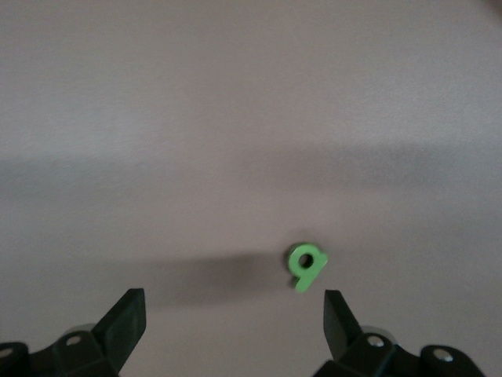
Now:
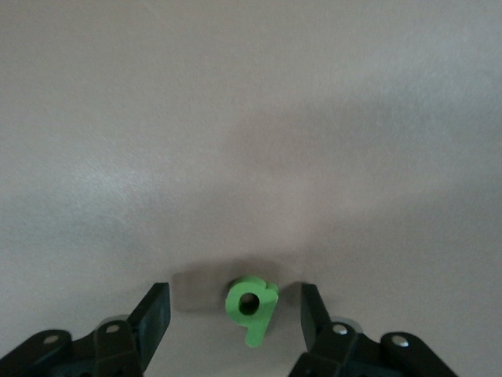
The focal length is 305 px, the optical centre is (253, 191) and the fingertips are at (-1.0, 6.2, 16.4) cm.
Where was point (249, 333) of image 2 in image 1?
[299, 281]
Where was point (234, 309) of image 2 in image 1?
[294, 262]
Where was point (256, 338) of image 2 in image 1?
[304, 286]
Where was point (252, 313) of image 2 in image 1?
[306, 268]
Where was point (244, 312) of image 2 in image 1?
[301, 266]
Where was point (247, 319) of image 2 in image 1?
[301, 271]
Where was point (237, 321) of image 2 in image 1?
[294, 271]
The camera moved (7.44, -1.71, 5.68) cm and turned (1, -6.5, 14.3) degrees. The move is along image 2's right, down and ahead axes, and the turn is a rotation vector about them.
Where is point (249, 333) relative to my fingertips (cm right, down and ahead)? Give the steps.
Same point in image 1: (299, 281)
Lens distortion: small
Without the rotation = (299, 281) rotated by (-1, 6.5, -14.3) degrees = (358, 270)
Parallax in x = 358 - 249 = 109 px
Pixels from centre = 358 - 253 = 105 px
Depth = (focal length * move right - pixels from centre * move ahead) / parallax = (305 * 7.44 - 105 * 5.68) / 109 = (2269.2 - 596.4) / 109 = 1672.8 / 109 = 15.3 cm
Right of the camera = (x - centre x) * depth / focal length = (249 - 253) * 15.3 / 305 = -0.2 cm
Down from the camera = (y - centre y) * depth / focal length = (333 - 191) * 15.3 / 305 = 7.1 cm
From the fingertips = (right, down, depth) - fingertips = (-0.2, 7.1, 15.3) - (-1.0, 6.2, 16.4) = (0.8, 0.9, -1.1) cm
Between the fingers? yes
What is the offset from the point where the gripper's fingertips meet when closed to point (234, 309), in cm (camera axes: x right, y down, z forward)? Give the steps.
Same point in image 1: (294, 262)
Lens distortion: small
Without the rotation = (294, 262) rotated by (-1, 6.5, -14.3) degrees = (347, 252)
Parallax in x = 347 - 234 = 113 px
Pixels from centre = 347 - 253 = 94 px
Depth = (focal length * move right - pixels from centre * move ahead) / parallax = (305 * 7.44 - 94 * 5.68) / 113 = (2269.2 - 533.92) / 113 = 1735.28 / 113 = 15.4 cm
Right of the camera = (x - centre x) * depth / focal length = (234 - 253) * 15.4 / 305 = -1.0 cm
Down from the camera = (y - centre y) * depth / focal length = (309 - 191) * 15.4 / 305 = 6.0 cm
From the fingertips = (right, down, depth) - fingertips = (-1.0, 6.0, 15.4) - (-1.0, 6.2, 16.4) = (0.0, -0.2, -1.0) cm
Between the fingers? yes
